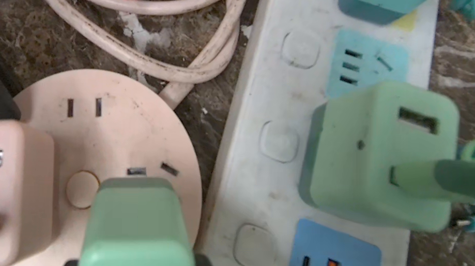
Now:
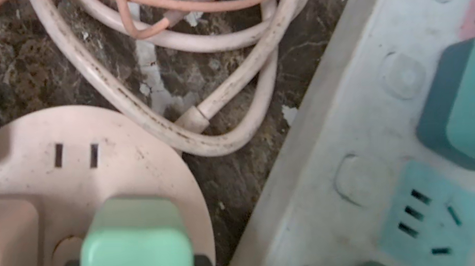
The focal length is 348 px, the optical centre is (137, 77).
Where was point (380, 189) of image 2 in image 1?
[319, 52]
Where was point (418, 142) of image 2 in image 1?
[342, 14]
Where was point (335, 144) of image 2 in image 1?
[276, 26]
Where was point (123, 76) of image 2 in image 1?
[108, 25]
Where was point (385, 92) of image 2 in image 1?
out of view
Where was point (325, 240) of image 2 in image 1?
[283, 98]
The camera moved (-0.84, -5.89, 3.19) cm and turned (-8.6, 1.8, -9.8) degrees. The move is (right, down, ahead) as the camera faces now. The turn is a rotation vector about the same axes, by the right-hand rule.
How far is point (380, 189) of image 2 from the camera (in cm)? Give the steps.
In image 1: (319, 52)
Lens distortion: small, but non-square pixels can throw off triangulation
Depth by eye ≈ 12.8 cm
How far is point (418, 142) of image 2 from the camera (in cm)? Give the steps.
In image 1: (342, 14)
Lens distortion: small
With the camera's turn undone = (342, 14) rotated by (8.6, -1.8, 9.8) degrees = (346, -4)
Disparity in y = -4 − 142 = -146 px
Pixels from centre = -4 − 77 = -81 px
Depth = (focal length × move down − pixels from centre × move ahead) ÷ disparity = (348 × (-5.89) − (-81) × 3.19) ÷ (-146) = (-2049.72 − (-258.39)) ÷ (-146) = -1791.33 ÷ (-146) = 12.3 cm
